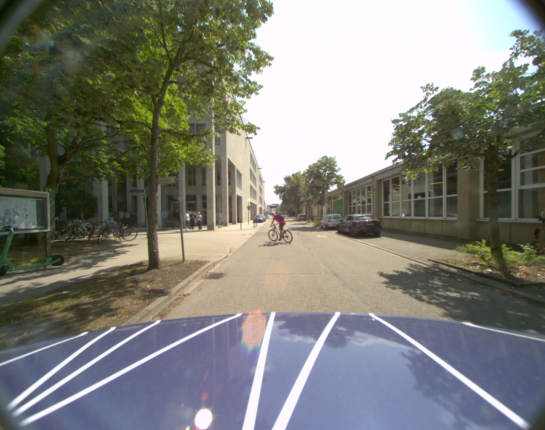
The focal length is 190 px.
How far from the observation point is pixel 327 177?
21.8 metres

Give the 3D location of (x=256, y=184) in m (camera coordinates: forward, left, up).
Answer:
(61.57, 5.42, 10.58)

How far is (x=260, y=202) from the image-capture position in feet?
250

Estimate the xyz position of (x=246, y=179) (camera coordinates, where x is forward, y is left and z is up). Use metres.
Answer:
(38.84, 5.58, 7.56)

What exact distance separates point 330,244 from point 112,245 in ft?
36.7

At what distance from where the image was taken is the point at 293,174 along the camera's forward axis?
77909mm

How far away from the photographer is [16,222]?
5330 mm

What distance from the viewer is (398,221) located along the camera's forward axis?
13708mm

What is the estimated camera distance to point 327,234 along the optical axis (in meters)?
15.9

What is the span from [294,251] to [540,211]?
28.4ft

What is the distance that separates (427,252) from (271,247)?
6.54 metres

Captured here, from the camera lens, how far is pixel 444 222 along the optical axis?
10103mm

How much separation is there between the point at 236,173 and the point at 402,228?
23.0 m

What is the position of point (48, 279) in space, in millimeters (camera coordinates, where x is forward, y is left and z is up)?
(4754, 5591, -1544)

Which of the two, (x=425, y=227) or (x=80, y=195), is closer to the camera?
(x=425, y=227)

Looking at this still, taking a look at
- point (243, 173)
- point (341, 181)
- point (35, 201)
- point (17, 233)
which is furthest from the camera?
point (243, 173)

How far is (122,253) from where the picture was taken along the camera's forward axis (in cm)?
782

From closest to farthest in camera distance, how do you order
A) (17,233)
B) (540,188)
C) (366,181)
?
(17,233)
(540,188)
(366,181)

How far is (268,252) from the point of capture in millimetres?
8569

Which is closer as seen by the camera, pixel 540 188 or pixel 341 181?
pixel 540 188

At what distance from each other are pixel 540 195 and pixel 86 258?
52.9 feet

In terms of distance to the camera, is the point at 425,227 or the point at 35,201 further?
the point at 425,227

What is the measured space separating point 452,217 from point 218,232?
1679 cm
